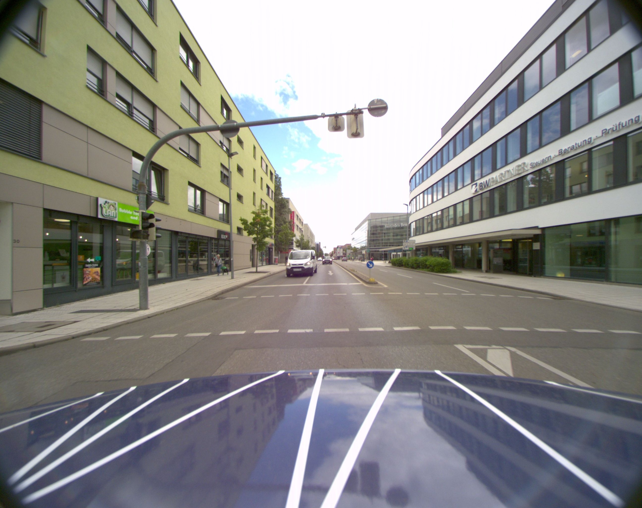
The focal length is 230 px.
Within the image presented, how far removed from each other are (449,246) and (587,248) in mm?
20049

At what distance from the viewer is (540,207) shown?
14.2 meters

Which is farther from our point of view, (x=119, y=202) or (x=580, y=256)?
(x=580, y=256)

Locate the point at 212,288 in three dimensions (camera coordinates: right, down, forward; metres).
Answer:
(-5.58, 1.60, 11.46)

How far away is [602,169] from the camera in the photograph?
11.6 m

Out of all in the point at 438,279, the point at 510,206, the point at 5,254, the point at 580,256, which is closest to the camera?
the point at 5,254

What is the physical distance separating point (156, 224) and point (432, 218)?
29.9m

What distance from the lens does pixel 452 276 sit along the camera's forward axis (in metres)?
16.3

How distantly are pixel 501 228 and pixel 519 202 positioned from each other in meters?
2.28

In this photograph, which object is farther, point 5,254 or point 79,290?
point 79,290

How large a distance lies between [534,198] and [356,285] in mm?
16390

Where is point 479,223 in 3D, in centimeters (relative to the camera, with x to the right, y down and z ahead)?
(1397, -296, 2005)

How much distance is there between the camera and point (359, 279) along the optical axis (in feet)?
46.0

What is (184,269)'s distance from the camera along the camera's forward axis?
14505 millimetres

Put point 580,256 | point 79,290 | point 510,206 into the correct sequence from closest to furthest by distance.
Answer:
point 79,290, point 510,206, point 580,256

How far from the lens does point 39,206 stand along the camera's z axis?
22.5 ft

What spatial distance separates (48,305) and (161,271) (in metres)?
5.82

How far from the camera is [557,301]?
8.36 meters

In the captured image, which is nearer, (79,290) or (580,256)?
(79,290)

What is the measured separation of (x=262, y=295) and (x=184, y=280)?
7.41 metres

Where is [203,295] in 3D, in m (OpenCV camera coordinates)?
(-4.92, 1.62, 9.37)

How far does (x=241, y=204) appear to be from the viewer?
22863mm

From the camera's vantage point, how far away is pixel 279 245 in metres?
48.0
